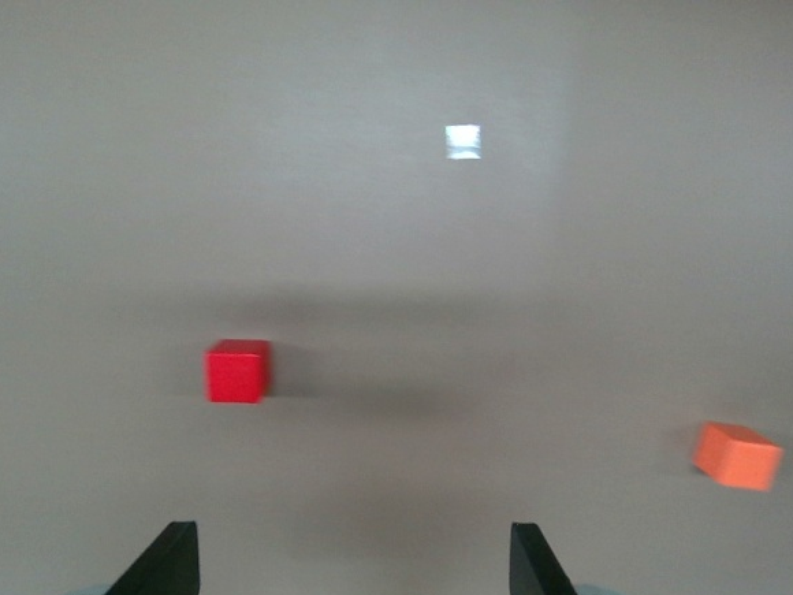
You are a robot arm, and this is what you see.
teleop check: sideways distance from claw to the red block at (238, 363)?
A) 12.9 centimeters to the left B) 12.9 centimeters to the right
A
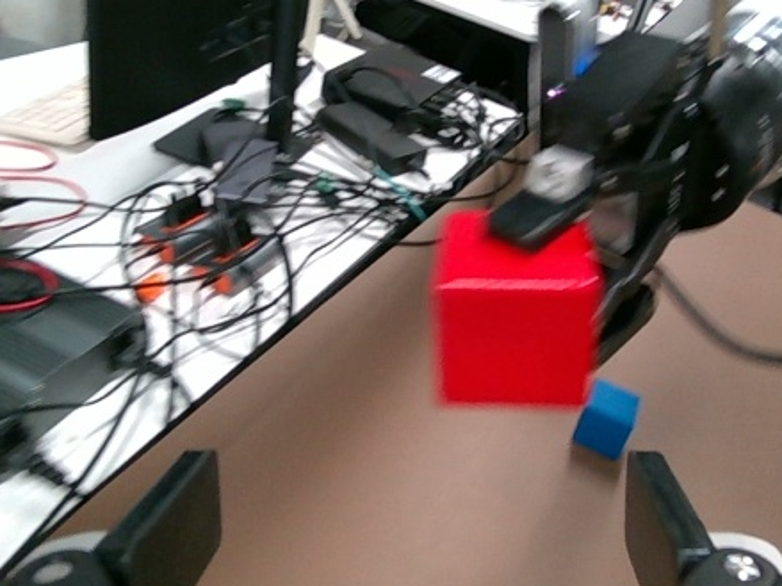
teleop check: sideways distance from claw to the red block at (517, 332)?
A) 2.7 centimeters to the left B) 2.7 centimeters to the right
B
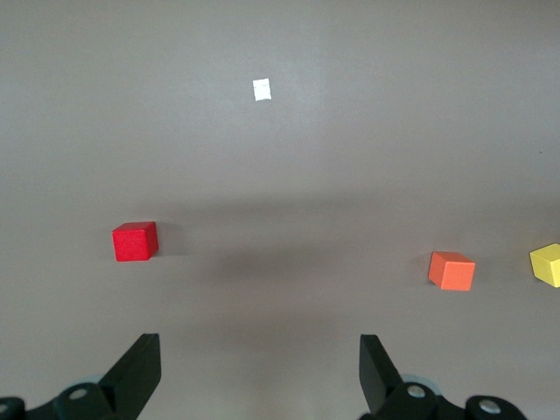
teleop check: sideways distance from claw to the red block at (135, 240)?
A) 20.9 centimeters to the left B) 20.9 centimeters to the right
A
